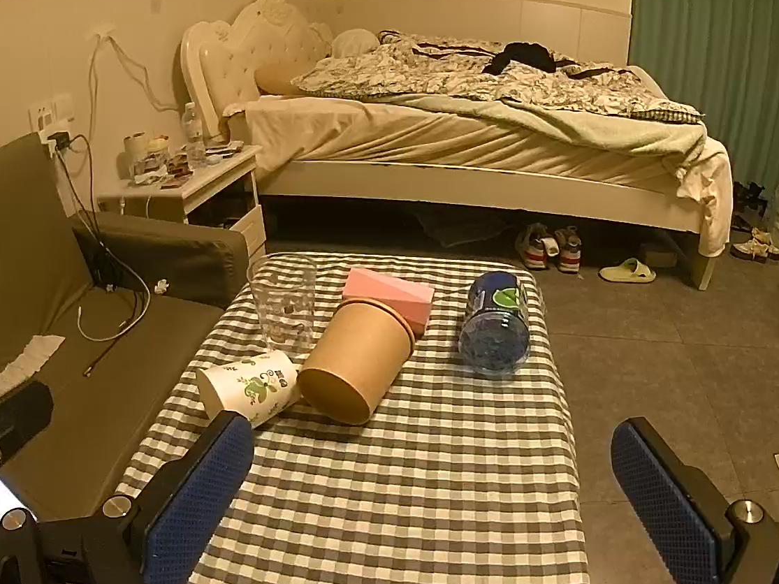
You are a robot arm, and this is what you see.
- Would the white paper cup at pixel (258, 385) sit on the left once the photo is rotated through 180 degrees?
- No.
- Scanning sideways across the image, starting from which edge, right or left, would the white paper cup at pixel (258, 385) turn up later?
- Right.
